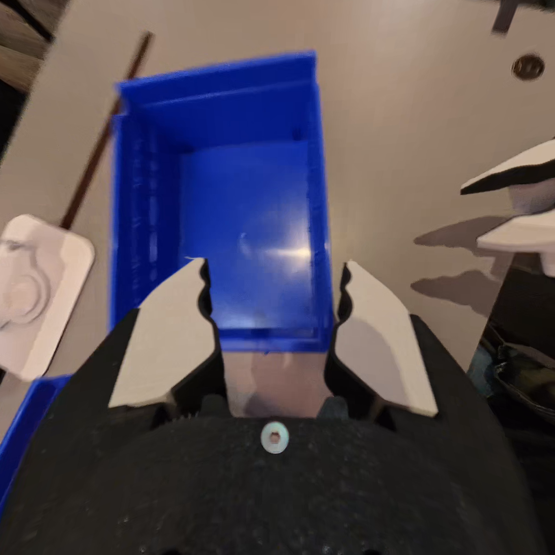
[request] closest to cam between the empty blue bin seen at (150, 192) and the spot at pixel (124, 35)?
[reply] the empty blue bin seen at (150, 192)
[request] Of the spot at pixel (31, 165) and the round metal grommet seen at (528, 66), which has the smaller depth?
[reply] the round metal grommet seen at (528, 66)
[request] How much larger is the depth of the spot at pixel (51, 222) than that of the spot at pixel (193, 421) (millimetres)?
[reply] 316 millimetres
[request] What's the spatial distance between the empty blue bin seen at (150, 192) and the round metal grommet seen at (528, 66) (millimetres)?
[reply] 489 millimetres
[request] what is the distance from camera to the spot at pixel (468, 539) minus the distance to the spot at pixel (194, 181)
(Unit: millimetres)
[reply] -299 millimetres
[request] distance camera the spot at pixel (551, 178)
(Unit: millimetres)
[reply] 172 millimetres
